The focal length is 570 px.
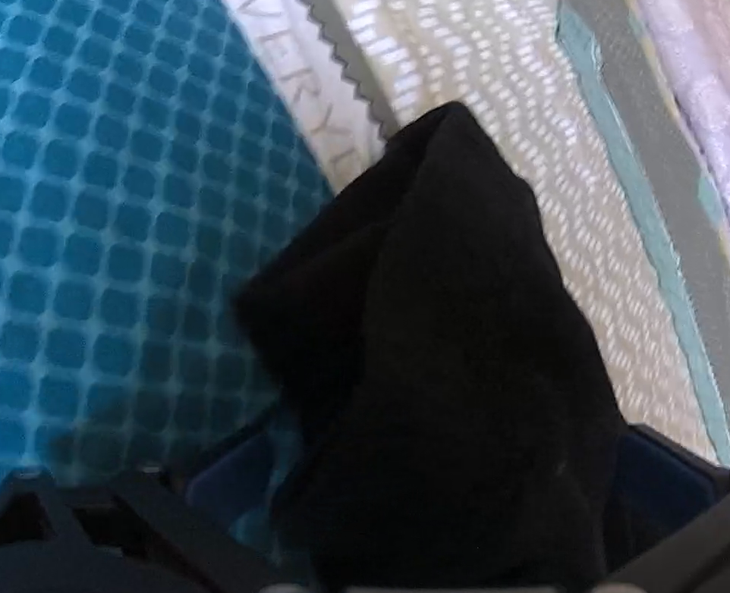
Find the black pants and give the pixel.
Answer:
[438,309]

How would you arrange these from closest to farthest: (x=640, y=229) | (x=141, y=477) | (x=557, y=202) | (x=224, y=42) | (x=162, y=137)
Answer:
(x=141, y=477) → (x=162, y=137) → (x=224, y=42) → (x=557, y=202) → (x=640, y=229)

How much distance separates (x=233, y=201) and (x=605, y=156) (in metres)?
0.362

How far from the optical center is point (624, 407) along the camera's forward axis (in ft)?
1.129

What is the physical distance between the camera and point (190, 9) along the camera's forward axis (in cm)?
15.8

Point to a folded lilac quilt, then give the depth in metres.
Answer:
(727,81), 0.835 metres

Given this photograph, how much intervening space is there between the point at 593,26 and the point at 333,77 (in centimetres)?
39.2

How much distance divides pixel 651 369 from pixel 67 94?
1.385 feet

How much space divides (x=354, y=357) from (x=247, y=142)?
0.241ft

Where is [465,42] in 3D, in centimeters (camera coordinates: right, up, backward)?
(5.2, 14.0, -28.6)

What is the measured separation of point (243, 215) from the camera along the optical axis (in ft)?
0.525

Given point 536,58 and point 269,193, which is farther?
point 536,58

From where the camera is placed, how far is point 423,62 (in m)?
0.252

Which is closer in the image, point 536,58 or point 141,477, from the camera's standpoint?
point 141,477

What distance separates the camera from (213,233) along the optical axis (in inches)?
5.97

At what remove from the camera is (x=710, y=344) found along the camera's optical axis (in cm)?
57.4

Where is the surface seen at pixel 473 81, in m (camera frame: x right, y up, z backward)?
(0.056, 0.115, -0.284)

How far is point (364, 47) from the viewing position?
0.721ft

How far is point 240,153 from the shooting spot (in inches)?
6.45

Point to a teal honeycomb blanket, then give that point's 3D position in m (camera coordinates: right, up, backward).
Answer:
(20, 157), at (-0.083, 0.033, -0.114)
